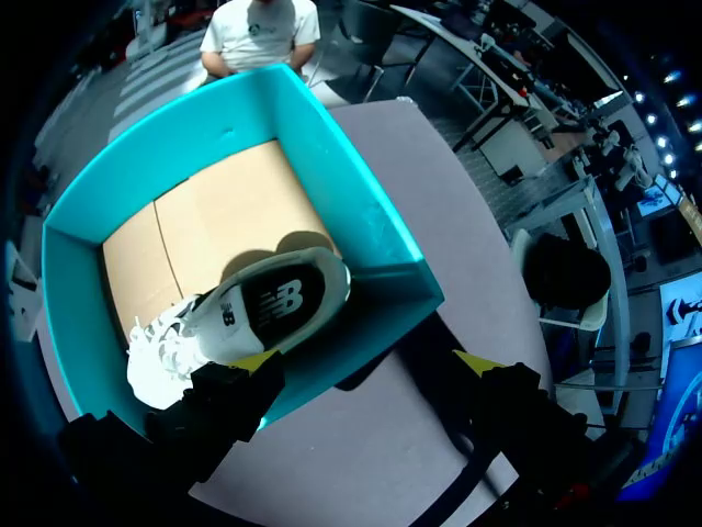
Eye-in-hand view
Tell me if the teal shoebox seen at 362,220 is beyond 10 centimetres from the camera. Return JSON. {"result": true}
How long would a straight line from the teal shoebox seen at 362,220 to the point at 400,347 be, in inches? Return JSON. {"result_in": 7.2}
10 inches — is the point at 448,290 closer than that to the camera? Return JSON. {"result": false}
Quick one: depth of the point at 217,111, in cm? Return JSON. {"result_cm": 17.5}
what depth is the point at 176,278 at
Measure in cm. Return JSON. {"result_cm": 21.7}
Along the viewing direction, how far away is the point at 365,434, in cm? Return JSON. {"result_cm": 25.9}
